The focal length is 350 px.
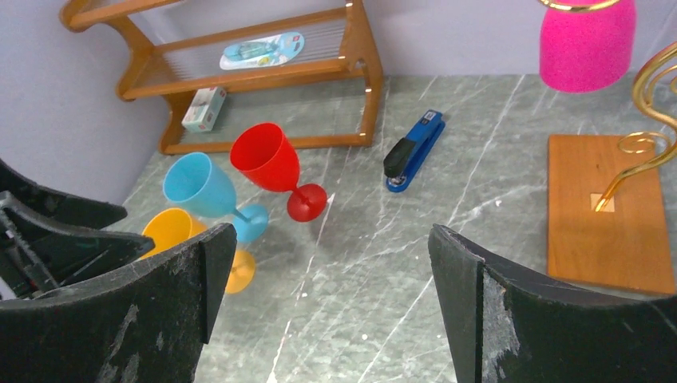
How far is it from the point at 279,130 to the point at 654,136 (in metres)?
0.509

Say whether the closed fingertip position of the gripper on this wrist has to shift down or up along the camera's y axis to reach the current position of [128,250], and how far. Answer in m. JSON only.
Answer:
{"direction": "down", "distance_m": 0.036}

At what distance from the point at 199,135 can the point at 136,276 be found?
773 millimetres

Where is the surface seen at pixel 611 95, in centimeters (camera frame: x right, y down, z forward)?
(40.7, -14.5, 52.4)

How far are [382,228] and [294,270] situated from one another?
0.156 meters

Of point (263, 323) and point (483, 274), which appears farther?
point (263, 323)

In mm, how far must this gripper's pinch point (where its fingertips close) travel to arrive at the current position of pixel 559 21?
322

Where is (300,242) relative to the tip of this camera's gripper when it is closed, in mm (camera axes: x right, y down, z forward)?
(-67, 69, 424)

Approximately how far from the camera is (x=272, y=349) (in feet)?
1.644

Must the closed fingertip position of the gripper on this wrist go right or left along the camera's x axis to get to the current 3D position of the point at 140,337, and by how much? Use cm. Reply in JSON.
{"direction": "left", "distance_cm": 4.3}

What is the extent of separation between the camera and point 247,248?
602 mm

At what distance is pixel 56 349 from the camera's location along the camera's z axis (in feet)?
0.192

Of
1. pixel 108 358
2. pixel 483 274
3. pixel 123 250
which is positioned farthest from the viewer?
pixel 123 250

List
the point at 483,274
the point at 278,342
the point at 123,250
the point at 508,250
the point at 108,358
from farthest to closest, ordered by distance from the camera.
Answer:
the point at 278,342 > the point at 508,250 > the point at 123,250 > the point at 483,274 > the point at 108,358

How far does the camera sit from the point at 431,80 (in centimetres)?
65.4

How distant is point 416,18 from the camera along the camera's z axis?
57.3 cm

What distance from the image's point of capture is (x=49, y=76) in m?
0.638

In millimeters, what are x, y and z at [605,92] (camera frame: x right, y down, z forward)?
(402, -149, 527)

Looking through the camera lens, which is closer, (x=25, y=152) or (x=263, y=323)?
(x=263, y=323)

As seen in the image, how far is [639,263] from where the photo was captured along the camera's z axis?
39.0 centimetres

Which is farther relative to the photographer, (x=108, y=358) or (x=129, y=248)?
(x=129, y=248)

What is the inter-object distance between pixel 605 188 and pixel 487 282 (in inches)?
18.24

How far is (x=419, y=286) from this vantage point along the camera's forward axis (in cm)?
47.8

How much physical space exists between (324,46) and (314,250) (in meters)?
0.327

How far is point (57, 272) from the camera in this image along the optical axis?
27.4 cm

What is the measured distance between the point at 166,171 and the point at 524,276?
2.709 ft

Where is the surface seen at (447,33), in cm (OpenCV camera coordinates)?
(17.2, -26.2, 57.8)
